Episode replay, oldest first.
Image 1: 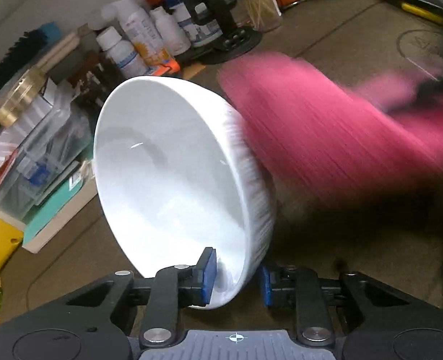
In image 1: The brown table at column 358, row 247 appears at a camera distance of 0.144 meters.
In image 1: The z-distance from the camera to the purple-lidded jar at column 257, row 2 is 0.285 meters.
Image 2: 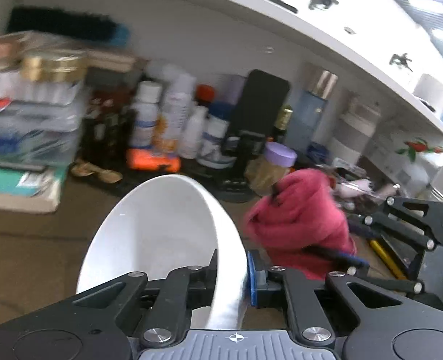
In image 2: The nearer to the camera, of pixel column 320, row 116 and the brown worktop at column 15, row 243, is the brown worktop at column 15, row 243.
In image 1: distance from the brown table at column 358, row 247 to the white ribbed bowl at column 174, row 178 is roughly 0.121 meters
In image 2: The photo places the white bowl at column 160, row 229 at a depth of 0.169 meters.
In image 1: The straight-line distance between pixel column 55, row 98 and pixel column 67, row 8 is 0.174 meters.
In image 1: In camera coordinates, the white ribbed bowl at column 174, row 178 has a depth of 0.164 meters.
